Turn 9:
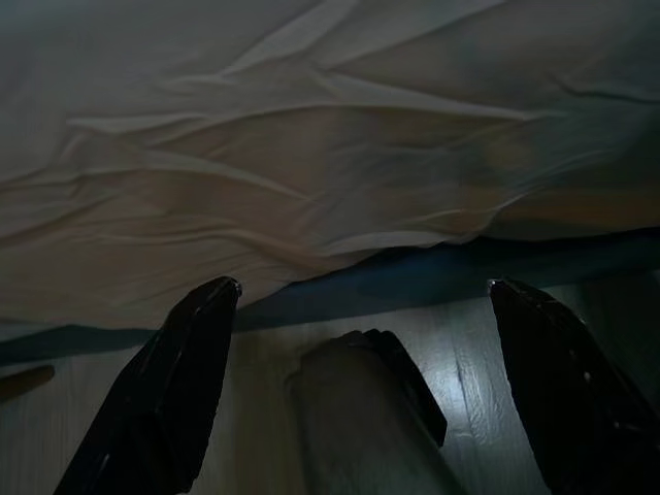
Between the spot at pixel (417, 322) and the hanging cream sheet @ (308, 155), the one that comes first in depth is the hanging cream sheet @ (308, 155).
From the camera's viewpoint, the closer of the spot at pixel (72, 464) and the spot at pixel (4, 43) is the spot at pixel (72, 464).
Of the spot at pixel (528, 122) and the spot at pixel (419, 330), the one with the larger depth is the spot at pixel (419, 330).
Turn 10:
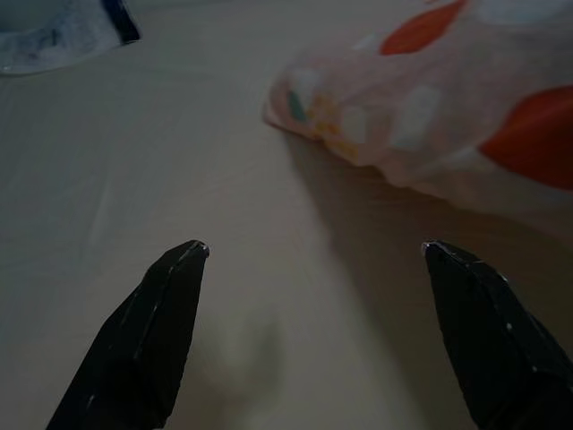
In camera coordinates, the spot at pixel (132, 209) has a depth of 49.2 centimetres.
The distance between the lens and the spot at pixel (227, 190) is 47.8 centimetres.
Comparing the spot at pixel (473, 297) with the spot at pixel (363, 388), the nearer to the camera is the spot at pixel (473, 297).
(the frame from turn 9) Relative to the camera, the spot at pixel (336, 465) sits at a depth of 17.0 centimetres.
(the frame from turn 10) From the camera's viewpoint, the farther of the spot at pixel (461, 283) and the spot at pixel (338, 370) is the spot at pixel (338, 370).
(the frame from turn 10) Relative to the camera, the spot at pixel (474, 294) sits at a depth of 8.2 centimetres.
